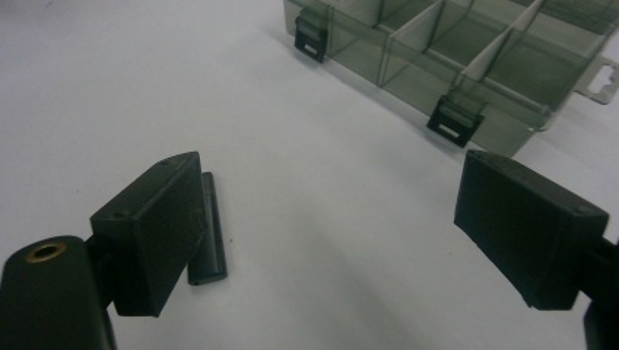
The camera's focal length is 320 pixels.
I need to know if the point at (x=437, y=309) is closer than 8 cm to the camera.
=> no
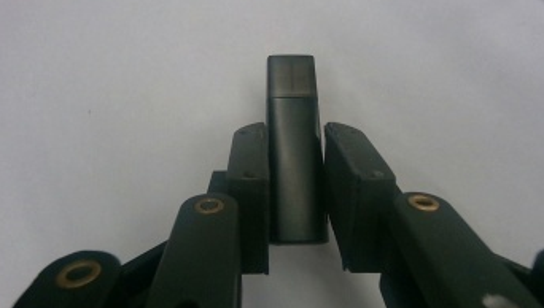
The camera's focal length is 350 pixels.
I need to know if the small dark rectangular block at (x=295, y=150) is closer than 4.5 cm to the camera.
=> no
